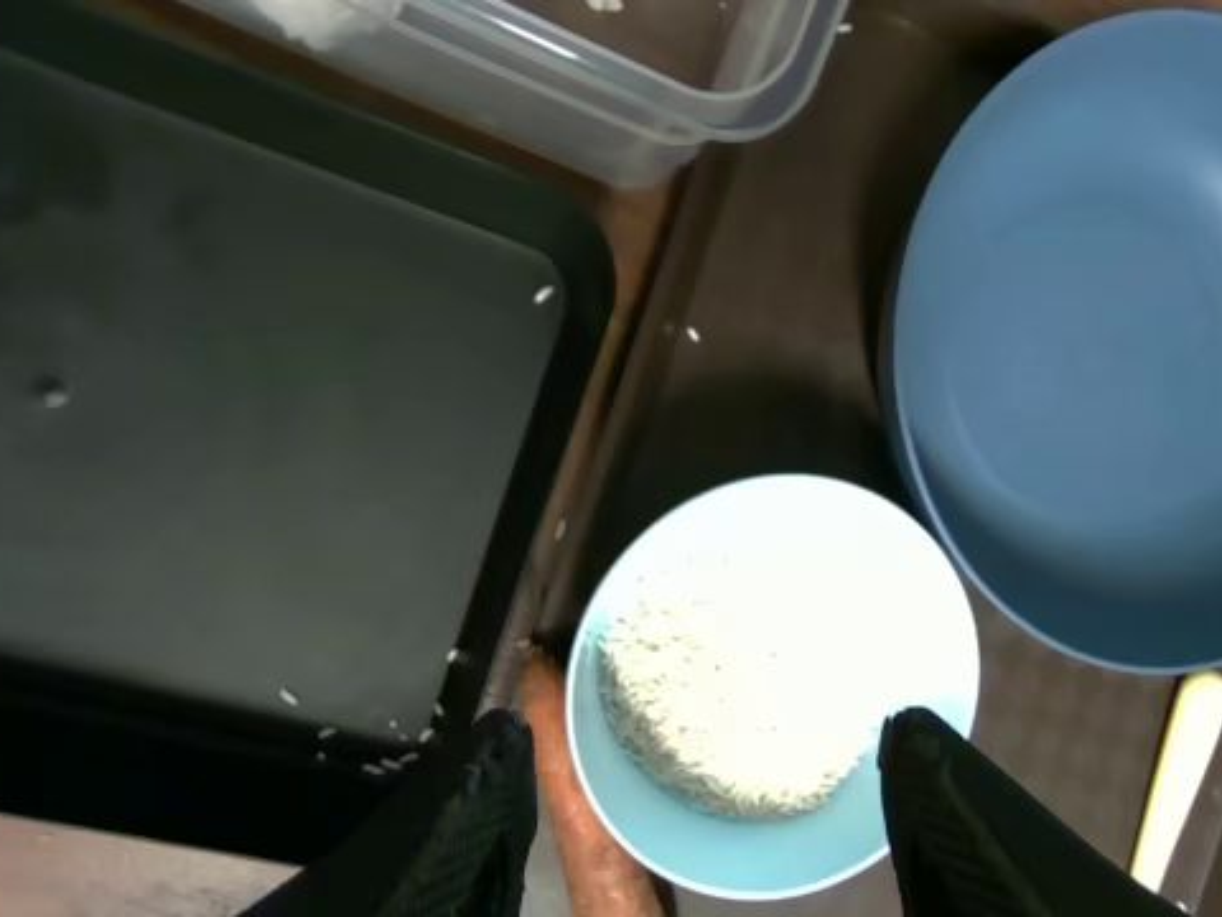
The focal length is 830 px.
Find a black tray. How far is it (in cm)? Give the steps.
Position in the image: (232, 357)
Edge pixels: (127, 830), (258, 80)
Apparent span = √((258 − 127)² + (830 − 80)²) = 761 px
Physical span ≈ 20.5 cm
Distance = focal length × physical span ÷ apparent span = 830 × 20.5 ÷ 761 = 22.4 cm
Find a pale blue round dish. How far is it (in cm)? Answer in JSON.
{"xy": [1162, 383], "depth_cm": 30.7}
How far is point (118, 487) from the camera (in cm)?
23.0
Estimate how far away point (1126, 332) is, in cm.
30.3
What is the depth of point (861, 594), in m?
0.269
